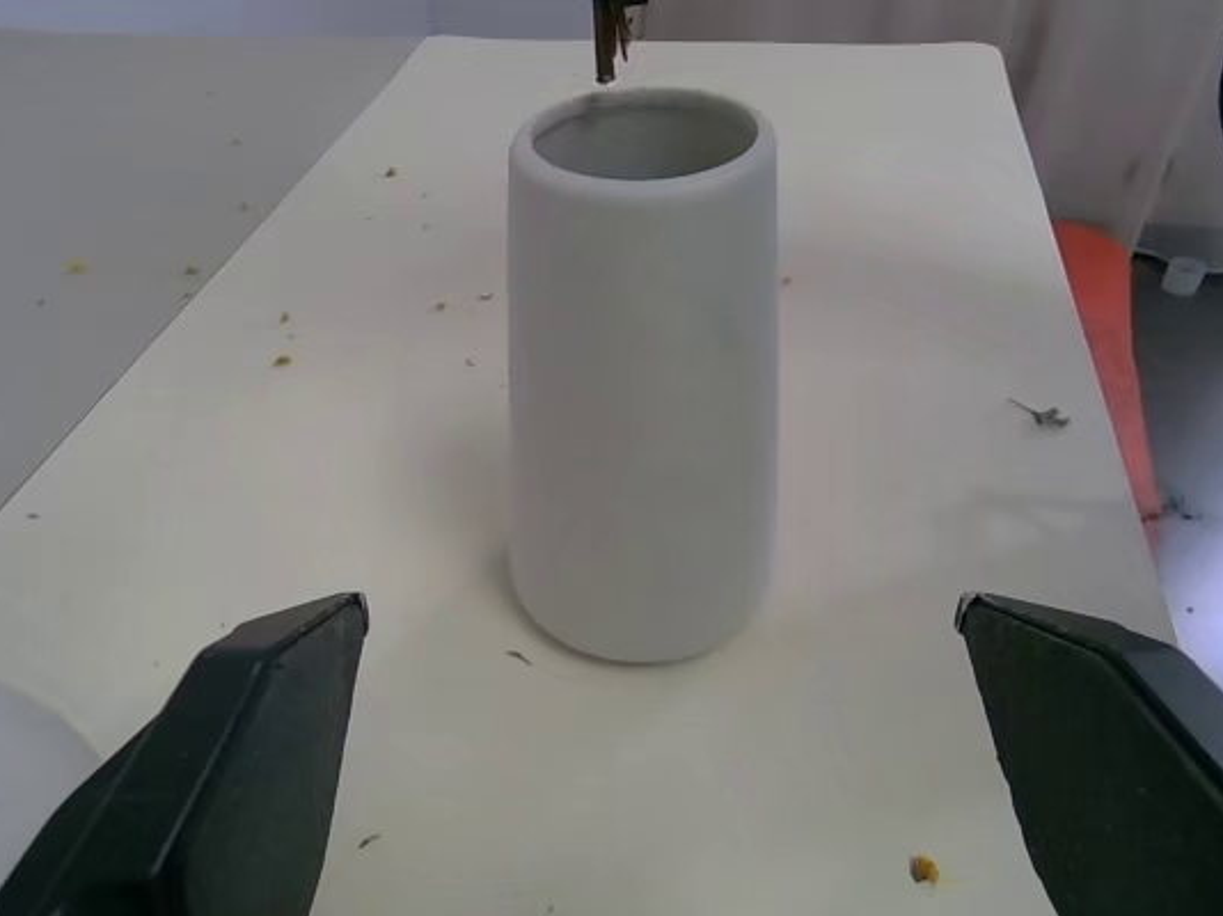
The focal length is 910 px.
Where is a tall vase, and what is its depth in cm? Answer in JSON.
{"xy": [642, 227], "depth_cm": 18.0}
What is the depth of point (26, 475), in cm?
34.4
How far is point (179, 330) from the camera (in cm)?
40.5
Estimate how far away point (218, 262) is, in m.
0.446
